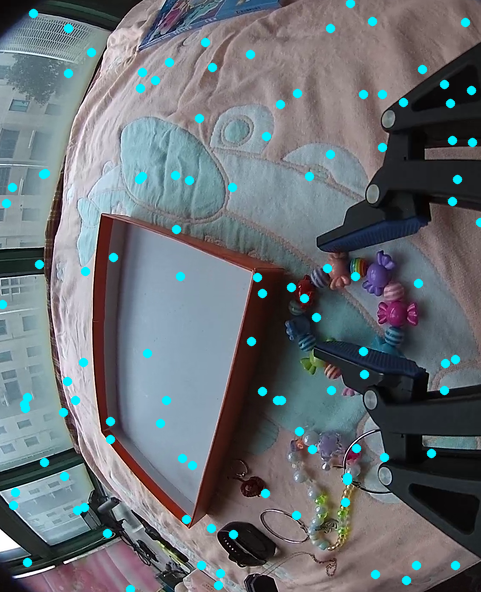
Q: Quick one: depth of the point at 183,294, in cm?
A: 19.5 centimeters.
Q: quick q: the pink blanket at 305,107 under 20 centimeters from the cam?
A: Yep.
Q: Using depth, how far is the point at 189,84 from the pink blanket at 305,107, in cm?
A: 12.4 centimeters.
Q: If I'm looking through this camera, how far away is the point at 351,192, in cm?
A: 11.5 centimeters.
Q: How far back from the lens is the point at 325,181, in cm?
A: 12.3 centimeters.
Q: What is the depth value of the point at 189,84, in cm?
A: 17.2 centimeters.
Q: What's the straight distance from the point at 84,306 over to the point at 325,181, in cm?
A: 36.7 centimeters.
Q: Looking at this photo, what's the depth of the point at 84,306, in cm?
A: 34.8 centimeters.
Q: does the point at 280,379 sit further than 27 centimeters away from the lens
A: Nope.
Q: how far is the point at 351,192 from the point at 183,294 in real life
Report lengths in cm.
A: 13.6 centimeters.
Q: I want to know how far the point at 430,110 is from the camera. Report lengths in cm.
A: 4.3 centimeters.
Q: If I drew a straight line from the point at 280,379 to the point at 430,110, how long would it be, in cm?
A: 15.1 centimeters.
